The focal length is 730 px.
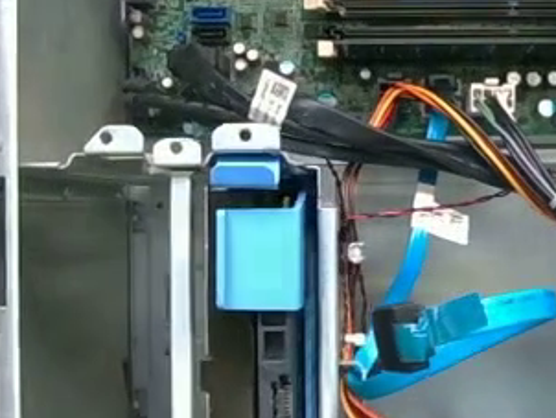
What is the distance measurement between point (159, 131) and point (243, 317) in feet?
0.522

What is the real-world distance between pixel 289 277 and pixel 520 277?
0.182m

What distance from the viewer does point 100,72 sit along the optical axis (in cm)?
29.9

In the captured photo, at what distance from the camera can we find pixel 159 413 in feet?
1.160

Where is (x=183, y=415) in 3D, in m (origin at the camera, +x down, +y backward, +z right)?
(0.054, -0.196, -0.024)

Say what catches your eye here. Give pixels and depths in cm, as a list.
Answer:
- disk (264, 369): 19.5 cm

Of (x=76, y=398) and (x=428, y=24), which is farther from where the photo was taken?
(x=428, y=24)

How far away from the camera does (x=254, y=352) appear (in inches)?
7.71

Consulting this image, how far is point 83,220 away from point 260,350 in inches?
5.11

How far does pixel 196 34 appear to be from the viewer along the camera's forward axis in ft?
1.077

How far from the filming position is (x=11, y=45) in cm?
18.7

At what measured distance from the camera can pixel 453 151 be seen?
0.273m

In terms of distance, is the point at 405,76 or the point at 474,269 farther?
the point at 474,269

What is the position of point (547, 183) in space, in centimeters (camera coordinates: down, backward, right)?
(-1.0, -26.0, 10.0)

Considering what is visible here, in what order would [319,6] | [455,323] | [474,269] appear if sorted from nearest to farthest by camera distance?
[455,323], [319,6], [474,269]

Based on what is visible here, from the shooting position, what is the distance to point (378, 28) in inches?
12.41

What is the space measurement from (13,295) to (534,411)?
0.810ft

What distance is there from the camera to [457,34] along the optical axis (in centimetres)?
31.0
